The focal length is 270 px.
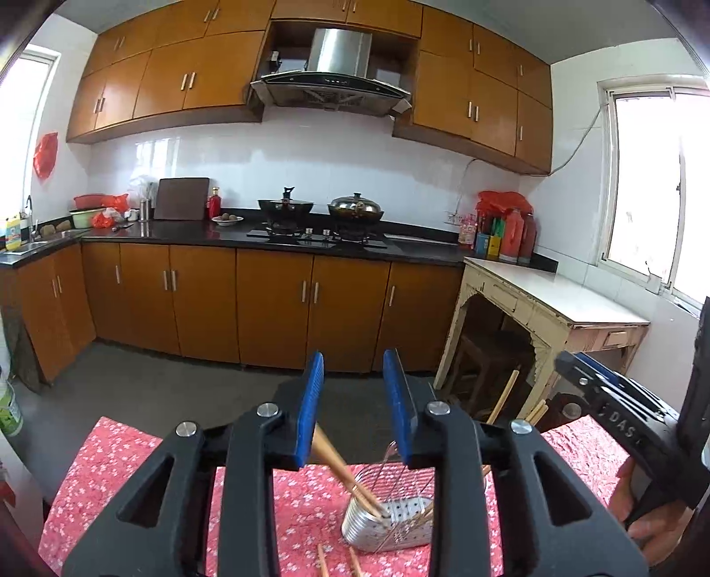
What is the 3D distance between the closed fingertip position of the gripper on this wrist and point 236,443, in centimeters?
7.6

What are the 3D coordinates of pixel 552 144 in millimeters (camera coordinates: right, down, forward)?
(1432, -1043, 1388)

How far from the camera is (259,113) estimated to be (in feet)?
4.572

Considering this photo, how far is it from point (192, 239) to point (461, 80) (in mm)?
1761

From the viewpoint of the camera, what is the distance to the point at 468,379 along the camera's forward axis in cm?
143.5

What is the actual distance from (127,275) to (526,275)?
6.892ft

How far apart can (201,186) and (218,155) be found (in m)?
0.241

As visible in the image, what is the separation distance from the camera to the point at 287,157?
1593 mm

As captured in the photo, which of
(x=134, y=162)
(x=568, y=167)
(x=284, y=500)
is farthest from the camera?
(x=134, y=162)

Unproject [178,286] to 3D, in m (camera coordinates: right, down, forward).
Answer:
(-0.909, -0.011, 1.210)

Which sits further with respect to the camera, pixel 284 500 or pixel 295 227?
pixel 295 227

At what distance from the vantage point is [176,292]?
1221 millimetres

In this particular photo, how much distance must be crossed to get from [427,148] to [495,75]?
755 mm

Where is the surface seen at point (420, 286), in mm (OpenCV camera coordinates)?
(343, -13, 1387)

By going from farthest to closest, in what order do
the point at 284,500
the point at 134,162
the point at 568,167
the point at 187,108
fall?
the point at 134,162
the point at 568,167
the point at 187,108
the point at 284,500

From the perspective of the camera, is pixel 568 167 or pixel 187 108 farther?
pixel 568 167

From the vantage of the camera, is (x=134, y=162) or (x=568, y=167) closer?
(x=568, y=167)

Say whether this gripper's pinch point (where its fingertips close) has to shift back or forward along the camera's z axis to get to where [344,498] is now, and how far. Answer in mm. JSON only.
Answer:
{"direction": "forward", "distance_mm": 174}

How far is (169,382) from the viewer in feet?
3.826

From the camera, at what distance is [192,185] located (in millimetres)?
1501

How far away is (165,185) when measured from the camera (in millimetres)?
1459

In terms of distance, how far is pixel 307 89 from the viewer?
1.171 meters

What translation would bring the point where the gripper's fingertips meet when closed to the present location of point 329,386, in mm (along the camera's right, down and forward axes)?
(-134, 505, 1308)

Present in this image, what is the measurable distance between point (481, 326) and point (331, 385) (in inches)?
36.39

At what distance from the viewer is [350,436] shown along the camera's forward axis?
1.108 metres

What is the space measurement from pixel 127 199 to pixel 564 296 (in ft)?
8.645

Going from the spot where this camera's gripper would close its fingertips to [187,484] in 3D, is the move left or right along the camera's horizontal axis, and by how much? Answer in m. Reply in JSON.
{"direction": "left", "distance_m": 0.042}
